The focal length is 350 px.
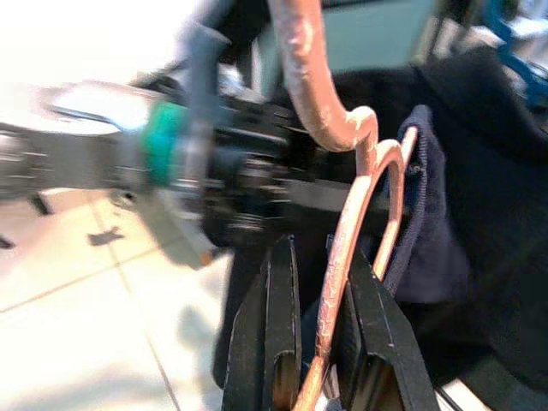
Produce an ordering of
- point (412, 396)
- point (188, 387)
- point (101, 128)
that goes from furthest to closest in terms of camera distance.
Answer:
1. point (188, 387)
2. point (101, 128)
3. point (412, 396)

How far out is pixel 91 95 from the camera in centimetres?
16.8

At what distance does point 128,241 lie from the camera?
3.036ft

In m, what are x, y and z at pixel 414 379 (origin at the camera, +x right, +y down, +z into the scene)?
(0.026, 0.033, 0.062)

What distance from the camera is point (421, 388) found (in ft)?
0.199

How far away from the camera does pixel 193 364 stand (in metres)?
0.782

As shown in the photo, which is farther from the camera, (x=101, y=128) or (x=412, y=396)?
(x=101, y=128)

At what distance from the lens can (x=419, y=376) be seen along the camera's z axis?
6.3 cm

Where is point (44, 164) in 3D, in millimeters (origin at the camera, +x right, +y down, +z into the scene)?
(-113, -17, 166)

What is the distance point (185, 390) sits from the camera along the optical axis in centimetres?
75.3

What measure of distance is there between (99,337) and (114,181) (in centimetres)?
76.6

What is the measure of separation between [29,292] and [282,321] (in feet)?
3.248

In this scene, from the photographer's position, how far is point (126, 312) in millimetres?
823

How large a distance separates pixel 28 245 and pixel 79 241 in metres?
0.126

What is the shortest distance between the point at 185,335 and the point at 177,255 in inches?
8.10

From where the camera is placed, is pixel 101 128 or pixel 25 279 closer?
pixel 101 128

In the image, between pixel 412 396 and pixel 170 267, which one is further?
pixel 170 267

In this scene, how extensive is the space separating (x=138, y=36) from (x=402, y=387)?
0.977 meters

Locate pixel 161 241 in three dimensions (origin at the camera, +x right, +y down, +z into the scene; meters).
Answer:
(-0.309, 0.115, 0.932)

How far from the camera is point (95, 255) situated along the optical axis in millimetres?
895

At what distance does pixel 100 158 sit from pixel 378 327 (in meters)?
0.154

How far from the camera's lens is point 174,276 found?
2.873ft

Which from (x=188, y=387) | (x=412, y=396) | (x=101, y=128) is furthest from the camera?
(x=188, y=387)
